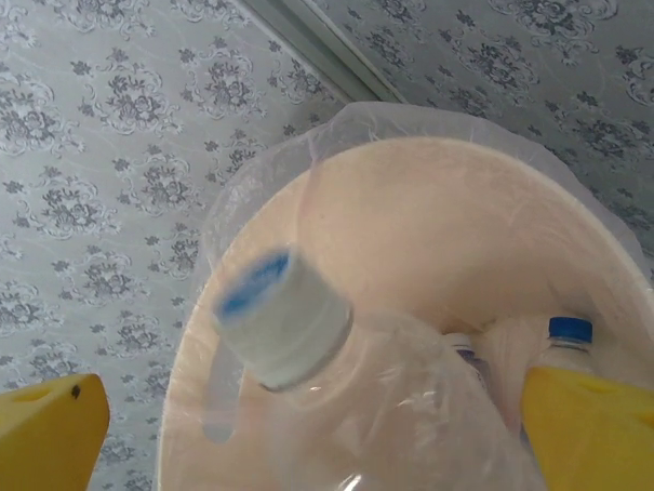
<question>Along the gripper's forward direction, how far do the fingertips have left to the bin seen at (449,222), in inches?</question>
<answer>In the pointing direction, the distance still to close between the jaws and the bin seen at (449,222) is 7.4 inches.</answer>
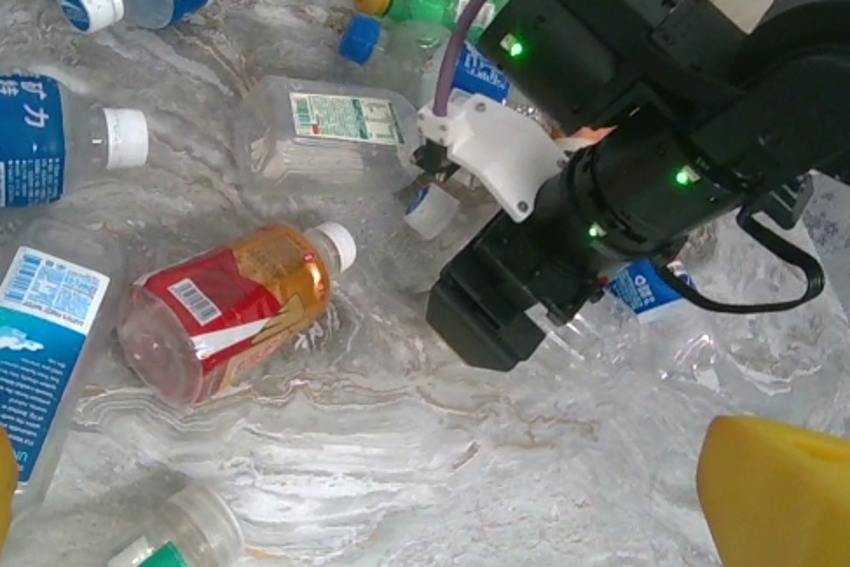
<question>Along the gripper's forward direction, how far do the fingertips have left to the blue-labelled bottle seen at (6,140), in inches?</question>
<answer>In the pointing direction, the distance still to close between the jaws and the blue-labelled bottle seen at (6,140) is 8.3 inches.</answer>
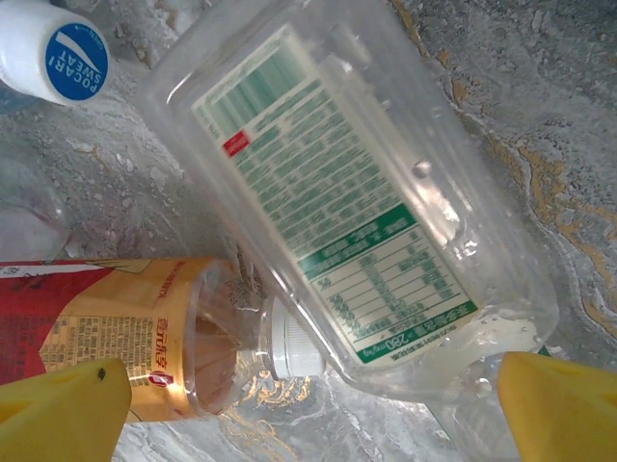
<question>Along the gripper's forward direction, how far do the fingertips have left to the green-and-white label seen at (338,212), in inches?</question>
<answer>In the pointing direction, the distance still to close between the jaws and the green-and-white label seen at (338,212) is 0.4 inches.</answer>
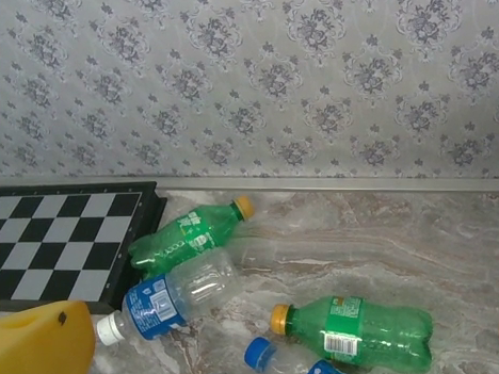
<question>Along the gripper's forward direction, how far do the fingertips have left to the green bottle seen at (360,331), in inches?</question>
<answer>In the pointing direction, the distance still to close between the jaws and the green bottle seen at (360,331) is 8.5 inches.</answer>
